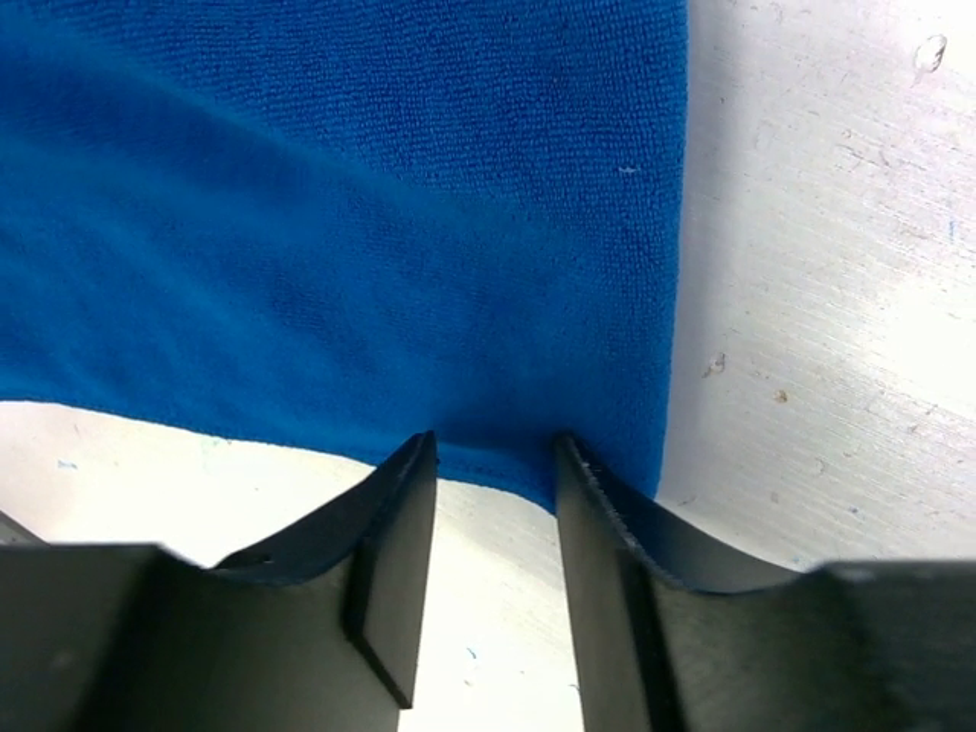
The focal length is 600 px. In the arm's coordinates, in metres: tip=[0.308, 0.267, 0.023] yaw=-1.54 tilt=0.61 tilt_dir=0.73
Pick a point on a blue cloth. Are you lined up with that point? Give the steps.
Blue cloth: at (346, 227)
Spot straight below the gripper: (507, 433)
Error right in the picture: about -0.039 m
Error up in the picture: about 0.051 m
Picture right, in the arm's axes = (cos(yaw), sin(yaw)) = (cos(-1.54), sin(-1.54)) = (0.031, -1.000)
Picture up, in the arm's axes = (-sin(yaw), cos(yaw)) = (1.000, 0.031)
Move = error right * picture right + error up * picture up = -0.039 * (0.031, -1.000) + 0.051 * (1.000, 0.031) = (0.050, 0.041) m
Target = tip + move = (0.308, 0.267) + (0.050, 0.041) = (0.358, 0.308) m
Distance to move = sqrt(0.050^2 + 0.041^2) = 0.065 m
Lined up (within 0.02 m)? 0.065 >= 0.02, so no
